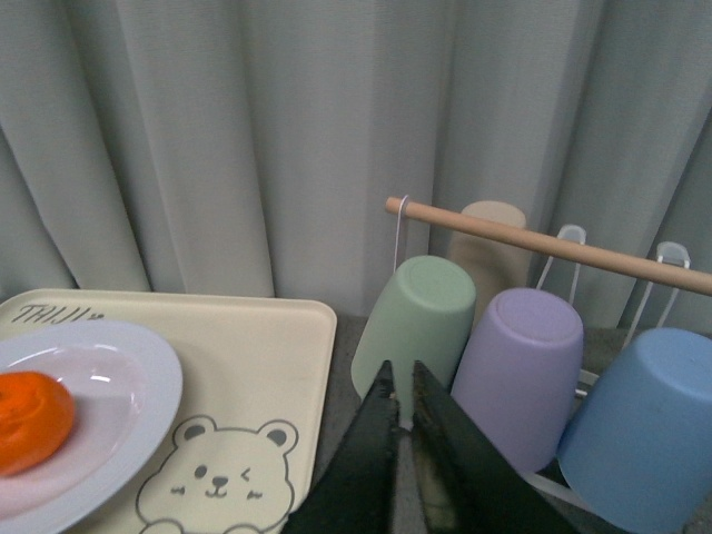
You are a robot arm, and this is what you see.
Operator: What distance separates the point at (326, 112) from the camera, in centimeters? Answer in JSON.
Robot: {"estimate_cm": 38.0}
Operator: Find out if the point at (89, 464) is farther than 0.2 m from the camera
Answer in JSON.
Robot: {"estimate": true}
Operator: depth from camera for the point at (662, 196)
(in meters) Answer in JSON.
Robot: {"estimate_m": 0.407}
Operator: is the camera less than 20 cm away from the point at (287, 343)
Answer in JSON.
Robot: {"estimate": false}
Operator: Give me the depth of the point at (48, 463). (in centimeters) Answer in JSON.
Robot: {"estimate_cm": 33.9}
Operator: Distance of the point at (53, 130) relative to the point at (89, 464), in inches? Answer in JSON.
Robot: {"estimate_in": 11.1}
